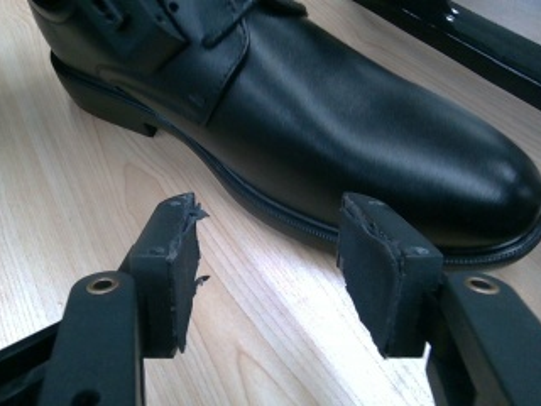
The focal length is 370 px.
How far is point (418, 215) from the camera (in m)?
0.133
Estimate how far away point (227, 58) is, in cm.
16.0
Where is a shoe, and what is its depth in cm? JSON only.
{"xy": [308, 127], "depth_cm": 15.4}
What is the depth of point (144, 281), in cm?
7.2
